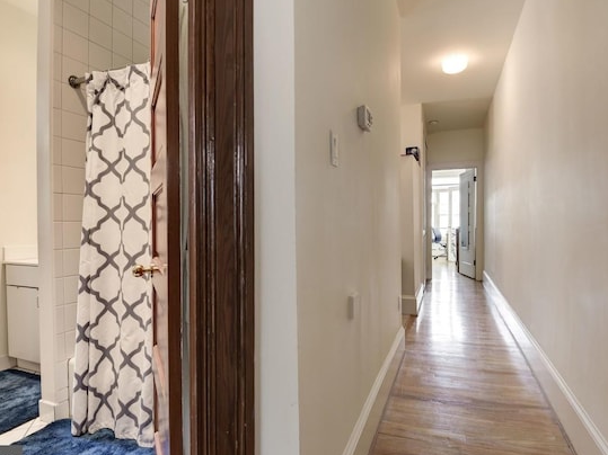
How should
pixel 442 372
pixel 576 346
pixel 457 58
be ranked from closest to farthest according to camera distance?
pixel 576 346 < pixel 442 372 < pixel 457 58

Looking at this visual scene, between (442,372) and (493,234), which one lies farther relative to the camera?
(493,234)

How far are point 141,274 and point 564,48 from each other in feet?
7.81

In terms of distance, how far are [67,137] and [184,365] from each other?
1.56 metres

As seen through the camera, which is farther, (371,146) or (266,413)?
(371,146)

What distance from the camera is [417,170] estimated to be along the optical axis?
4.64 m

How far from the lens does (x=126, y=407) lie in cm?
181

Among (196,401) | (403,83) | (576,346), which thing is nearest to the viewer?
(196,401)

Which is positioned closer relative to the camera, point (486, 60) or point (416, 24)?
point (416, 24)

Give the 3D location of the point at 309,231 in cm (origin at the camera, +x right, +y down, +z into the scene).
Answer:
(2, 1, 101)

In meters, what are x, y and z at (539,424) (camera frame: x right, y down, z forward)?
(1.24, 1.03, 1.86)

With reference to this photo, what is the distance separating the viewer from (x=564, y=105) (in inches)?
75.7

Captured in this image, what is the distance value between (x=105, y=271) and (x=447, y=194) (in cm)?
1348

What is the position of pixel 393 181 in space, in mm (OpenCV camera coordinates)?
(636, -325, 2545)

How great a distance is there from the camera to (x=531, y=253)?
268cm

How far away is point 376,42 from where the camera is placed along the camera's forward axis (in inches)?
76.7

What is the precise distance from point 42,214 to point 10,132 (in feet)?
4.70

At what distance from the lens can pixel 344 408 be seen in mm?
1334

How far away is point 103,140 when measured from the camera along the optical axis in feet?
6.25

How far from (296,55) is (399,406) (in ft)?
6.45

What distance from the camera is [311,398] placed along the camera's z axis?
1011 mm

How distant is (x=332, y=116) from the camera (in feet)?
3.95

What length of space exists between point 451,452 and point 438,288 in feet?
13.7
